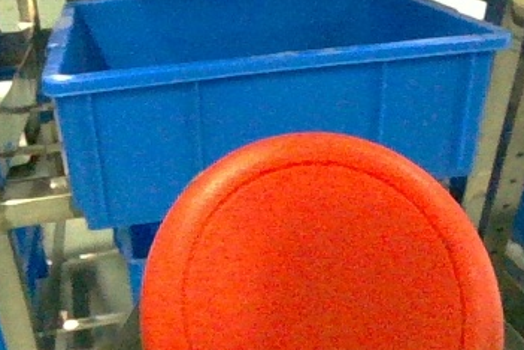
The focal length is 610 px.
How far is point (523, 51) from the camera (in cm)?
81.6
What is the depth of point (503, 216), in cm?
93.7
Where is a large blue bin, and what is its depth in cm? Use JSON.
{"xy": [273, 78], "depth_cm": 56.8}
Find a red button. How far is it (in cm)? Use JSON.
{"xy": [321, 292], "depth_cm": 6.5}
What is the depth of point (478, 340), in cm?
6.5
